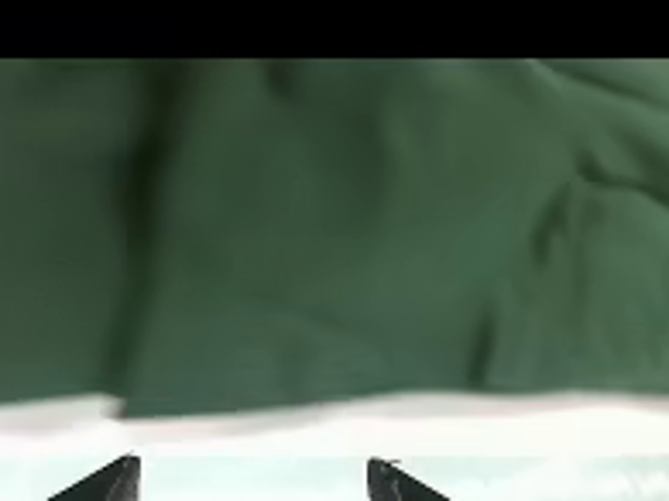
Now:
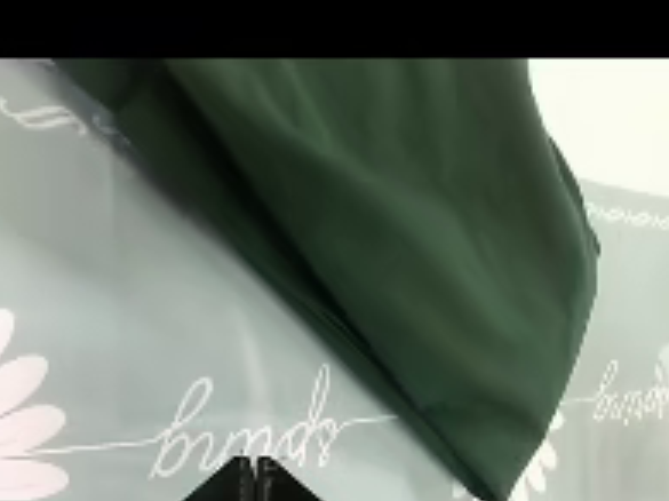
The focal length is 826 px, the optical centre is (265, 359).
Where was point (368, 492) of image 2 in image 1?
out of view
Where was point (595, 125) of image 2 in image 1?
out of view
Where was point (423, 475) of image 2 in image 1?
out of view
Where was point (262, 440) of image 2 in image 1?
out of view
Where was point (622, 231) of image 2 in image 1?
out of view
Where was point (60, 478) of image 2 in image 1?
out of view
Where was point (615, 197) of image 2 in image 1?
out of view
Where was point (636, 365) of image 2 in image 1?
out of view
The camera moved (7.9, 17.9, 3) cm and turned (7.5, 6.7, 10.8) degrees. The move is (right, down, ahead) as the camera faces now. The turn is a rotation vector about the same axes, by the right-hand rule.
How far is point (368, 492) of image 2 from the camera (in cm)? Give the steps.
In image 1: out of view, so can't triangulate
Depth by eye ≈ 37.6 cm
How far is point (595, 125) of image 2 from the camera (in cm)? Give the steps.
In image 1: out of view, so can't triangulate
Depth by eye ≈ 51.1 cm
